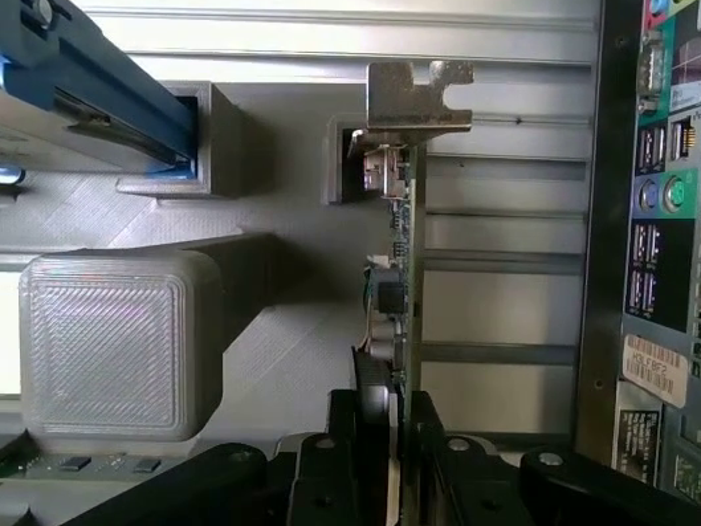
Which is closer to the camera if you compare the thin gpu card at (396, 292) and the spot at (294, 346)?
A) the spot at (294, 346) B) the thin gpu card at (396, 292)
B
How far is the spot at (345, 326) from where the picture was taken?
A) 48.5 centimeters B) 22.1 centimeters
B
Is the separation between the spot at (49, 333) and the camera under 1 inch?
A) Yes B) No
B
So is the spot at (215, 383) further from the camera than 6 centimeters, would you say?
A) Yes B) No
A
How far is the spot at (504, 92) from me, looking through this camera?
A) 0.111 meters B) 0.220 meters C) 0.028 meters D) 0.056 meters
B
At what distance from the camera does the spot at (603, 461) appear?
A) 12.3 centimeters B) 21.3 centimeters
B
